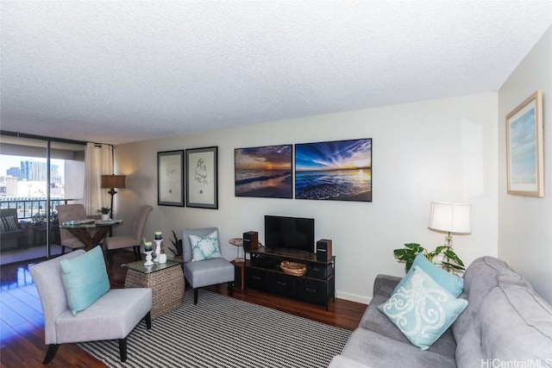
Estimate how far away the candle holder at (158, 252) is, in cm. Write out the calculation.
Endpoints: (158, 240), (157, 263)
Real size ≈ 29.4 cm
Apparent size = √((158 - 157)² + (263 - 240)²) = 23 px
Focal length ≈ 260 px
Distance = focal length × real size / apparent size = 260 × 29.4 / 23 = 332.3 cm
